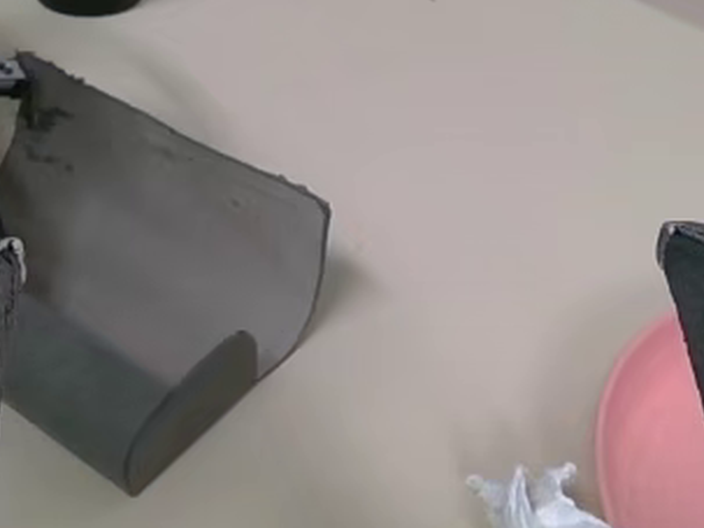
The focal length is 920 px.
Q: For the log: distance between the point at 326,440 and the point at 575,408?
A) 0.031 m
B) 0.081 m
C) 0.019 m
D) 0.050 m
A: B
Q: Quick one: depth of the point at 575,408?
A) 0.087 m
B) 0.162 m
C) 0.301 m
D) 0.047 m
A: C
Q: What distance separates the point at 173,59 from the camera?
A) 0.460 m
B) 4.514 m
C) 0.985 m
D) 2.109 m
A: A
Q: Depth of the point at 10,157 minus depth of the point at 233,405?
A) 0.068 m
B) 0.049 m
A: B
Q: how far away is the point at 326,440 from the camera in this shot
A) 0.484 m
B) 0.162 m
C) 0.838 m
D) 0.280 m
A: D
Q: distance from the point at 173,59 to the point at 233,405?
A) 0.136 m
B) 0.419 m
C) 0.239 m
A: C
